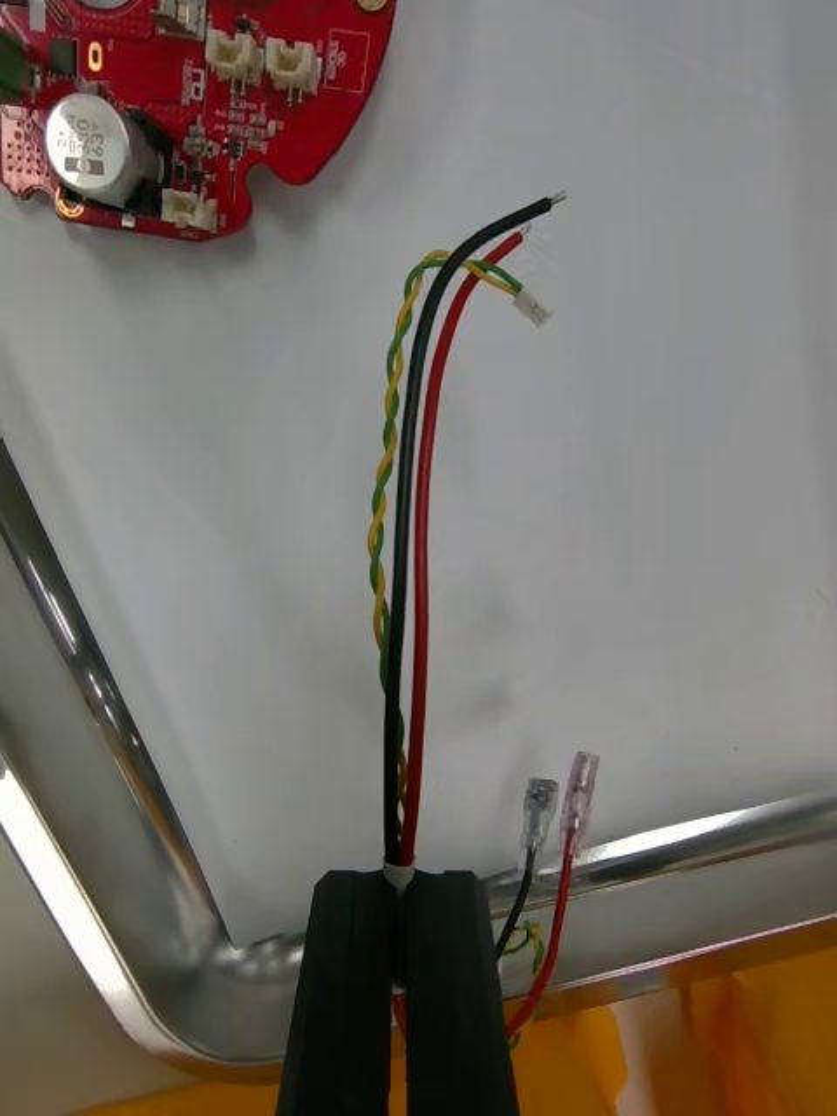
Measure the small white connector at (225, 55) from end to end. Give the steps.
Real size ≈ 1.0 cm
Edge pixels: (204, 52), (261, 60)
Size in the image = √((261 − 204)² + (60 − 52)²) = 58 px
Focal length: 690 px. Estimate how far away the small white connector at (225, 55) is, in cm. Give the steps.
Distance from the camera = focal length × real size ÷ size in the image = 690 × 1.0 ÷ 58 = 11.9 cm
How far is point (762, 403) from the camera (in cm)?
16.4
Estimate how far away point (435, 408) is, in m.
0.157
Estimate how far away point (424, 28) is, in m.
0.136
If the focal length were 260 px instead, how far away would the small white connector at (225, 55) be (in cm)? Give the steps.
Distance from the camera = focal length × real size ÷ size in the image = 260 × 1.0 ÷ 58 = 4.5 cm
